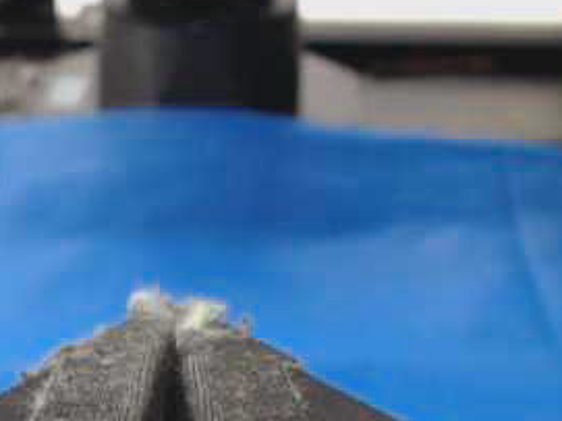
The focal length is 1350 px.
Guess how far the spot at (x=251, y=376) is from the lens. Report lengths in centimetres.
12.4 centimetres

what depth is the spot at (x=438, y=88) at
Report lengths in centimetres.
96.0 centimetres

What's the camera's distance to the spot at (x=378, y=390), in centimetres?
63.2 centimetres

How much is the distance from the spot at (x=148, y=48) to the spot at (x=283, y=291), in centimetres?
18.4 centimetres

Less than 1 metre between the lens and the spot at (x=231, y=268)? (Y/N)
Y

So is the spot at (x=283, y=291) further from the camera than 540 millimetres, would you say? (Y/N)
Y

